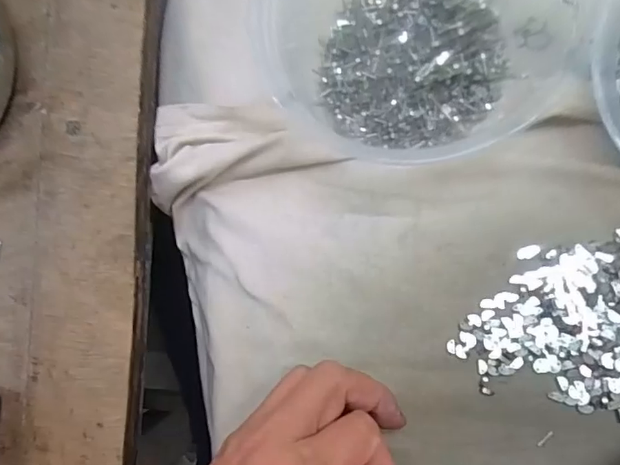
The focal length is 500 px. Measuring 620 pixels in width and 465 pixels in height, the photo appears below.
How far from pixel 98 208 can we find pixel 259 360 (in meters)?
0.109

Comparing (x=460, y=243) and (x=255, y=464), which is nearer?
(x=255, y=464)

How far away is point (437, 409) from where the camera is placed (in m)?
0.229

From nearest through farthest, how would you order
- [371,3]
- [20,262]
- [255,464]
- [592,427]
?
[255,464] < [592,427] < [20,262] < [371,3]

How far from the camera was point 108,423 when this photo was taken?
0.222m

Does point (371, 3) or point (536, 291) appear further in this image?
point (371, 3)

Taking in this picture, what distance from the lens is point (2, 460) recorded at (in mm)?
224

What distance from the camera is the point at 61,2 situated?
264 millimetres

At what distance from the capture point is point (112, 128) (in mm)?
249

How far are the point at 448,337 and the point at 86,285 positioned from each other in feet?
0.578

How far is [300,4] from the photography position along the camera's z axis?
0.279 m

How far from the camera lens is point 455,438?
0.226 meters

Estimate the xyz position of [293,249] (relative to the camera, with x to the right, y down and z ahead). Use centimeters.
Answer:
(-0.9, 1.0, 25.2)

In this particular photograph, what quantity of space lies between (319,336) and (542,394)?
0.105 m

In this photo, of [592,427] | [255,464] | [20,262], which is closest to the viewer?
[255,464]

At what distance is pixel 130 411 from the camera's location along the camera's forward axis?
0.225 metres

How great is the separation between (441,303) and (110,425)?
0.553 ft

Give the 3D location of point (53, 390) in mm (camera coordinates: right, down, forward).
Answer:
(-126, 77, 227)

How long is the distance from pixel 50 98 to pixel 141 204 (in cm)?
7.1

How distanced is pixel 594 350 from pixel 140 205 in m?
0.220

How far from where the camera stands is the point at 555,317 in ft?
0.750

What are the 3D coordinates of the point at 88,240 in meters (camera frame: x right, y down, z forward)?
(-0.109, 0.005, 0.240)
